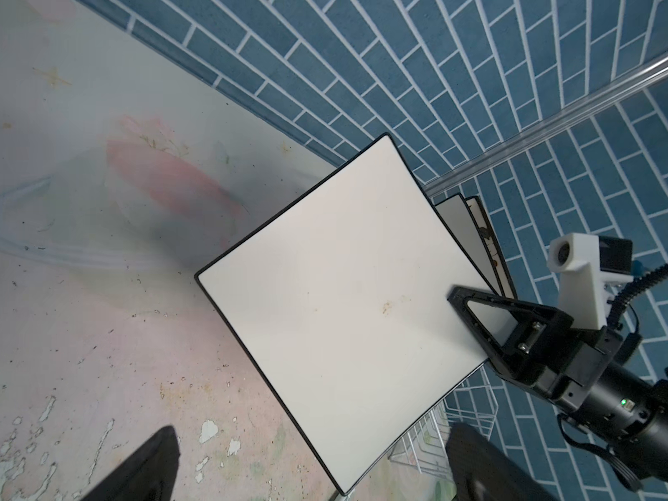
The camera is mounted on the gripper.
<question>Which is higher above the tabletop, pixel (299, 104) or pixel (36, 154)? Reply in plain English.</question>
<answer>The one that's higher is pixel (299, 104).</answer>
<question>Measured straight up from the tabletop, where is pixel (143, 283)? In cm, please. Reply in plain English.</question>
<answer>Measured up from the tabletop, pixel (143, 283) is at 0.0cm.</answer>
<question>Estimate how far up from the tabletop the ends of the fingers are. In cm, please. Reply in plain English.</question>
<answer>The fingertips are 23.6cm off the tabletop.</answer>
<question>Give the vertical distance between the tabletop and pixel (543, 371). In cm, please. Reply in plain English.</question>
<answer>Relative to the tabletop, the height of pixel (543, 371) is 28.2cm.</answer>
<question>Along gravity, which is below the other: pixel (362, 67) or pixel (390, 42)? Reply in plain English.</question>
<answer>The one that's lower is pixel (362, 67).</answer>
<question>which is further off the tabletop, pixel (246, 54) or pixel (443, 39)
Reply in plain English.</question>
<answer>Of pixel (246, 54) and pixel (443, 39), pixel (443, 39) is higher.</answer>
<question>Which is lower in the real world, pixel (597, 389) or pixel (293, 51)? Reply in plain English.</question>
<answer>Of pixel (597, 389) and pixel (293, 51), pixel (293, 51) is lower.</answer>
